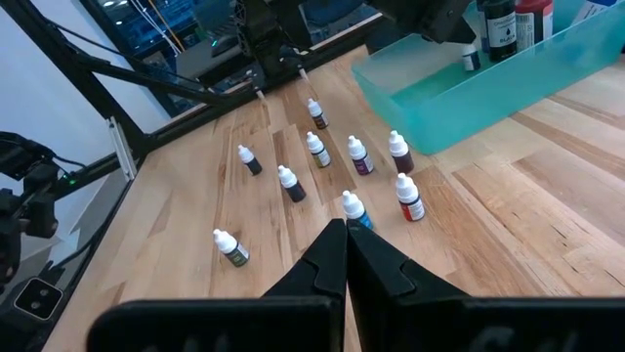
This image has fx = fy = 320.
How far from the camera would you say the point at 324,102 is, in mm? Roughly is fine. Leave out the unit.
562

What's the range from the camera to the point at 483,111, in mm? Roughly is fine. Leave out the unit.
321

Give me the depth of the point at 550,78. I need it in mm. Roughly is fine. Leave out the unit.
319

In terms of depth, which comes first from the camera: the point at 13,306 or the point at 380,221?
point at 380,221

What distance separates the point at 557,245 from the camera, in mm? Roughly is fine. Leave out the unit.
222

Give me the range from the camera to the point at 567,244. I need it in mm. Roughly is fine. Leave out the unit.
219

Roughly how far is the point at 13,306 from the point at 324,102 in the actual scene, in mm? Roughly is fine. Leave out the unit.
498

